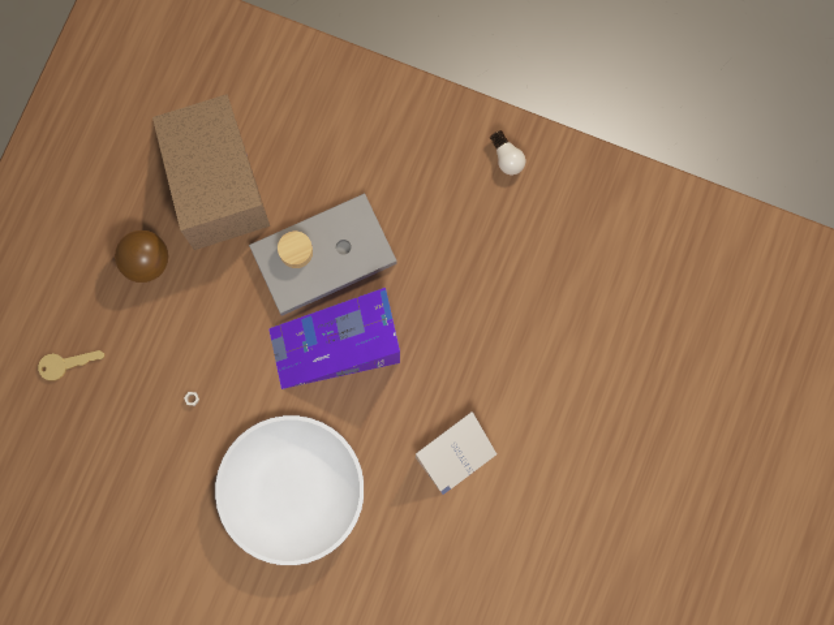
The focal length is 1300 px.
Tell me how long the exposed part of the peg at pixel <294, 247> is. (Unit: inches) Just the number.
0.6
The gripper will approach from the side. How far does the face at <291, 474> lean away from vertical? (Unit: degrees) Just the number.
90
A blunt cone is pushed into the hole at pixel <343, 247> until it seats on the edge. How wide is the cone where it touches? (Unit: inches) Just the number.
0.5
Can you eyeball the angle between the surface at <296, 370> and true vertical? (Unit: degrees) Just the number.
56
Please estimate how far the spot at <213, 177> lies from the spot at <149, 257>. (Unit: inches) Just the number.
3.0
